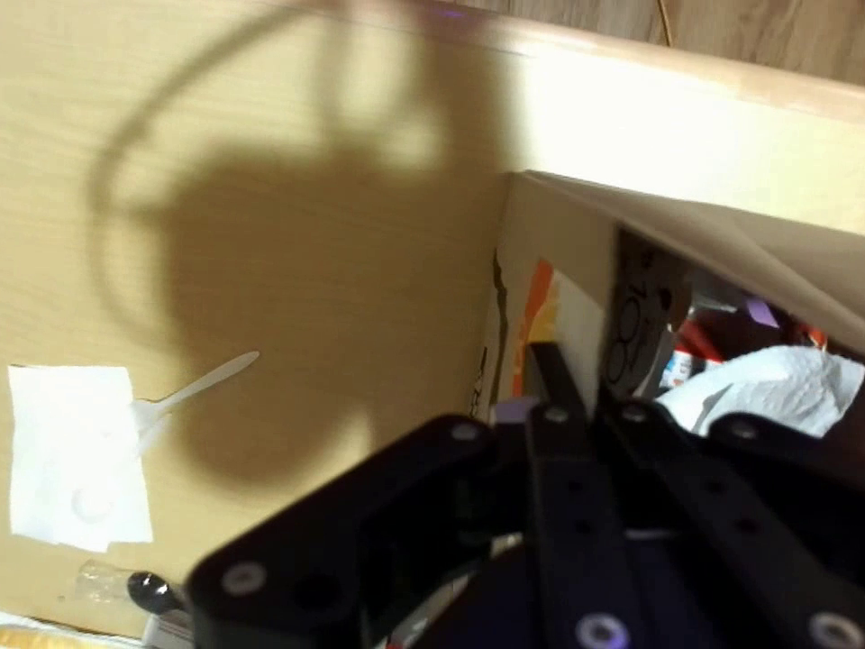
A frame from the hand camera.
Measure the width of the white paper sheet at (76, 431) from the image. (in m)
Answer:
Approx. 0.110 meters.
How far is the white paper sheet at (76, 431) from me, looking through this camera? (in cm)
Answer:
Approx. 56.7 centimeters.
